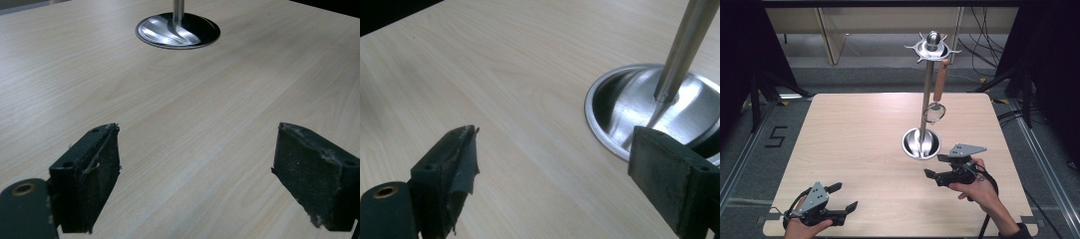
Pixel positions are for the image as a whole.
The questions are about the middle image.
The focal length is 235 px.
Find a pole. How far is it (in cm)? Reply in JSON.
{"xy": [686, 43], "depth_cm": 17.1}
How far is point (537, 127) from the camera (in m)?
0.25
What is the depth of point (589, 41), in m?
0.33
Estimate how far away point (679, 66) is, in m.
0.19
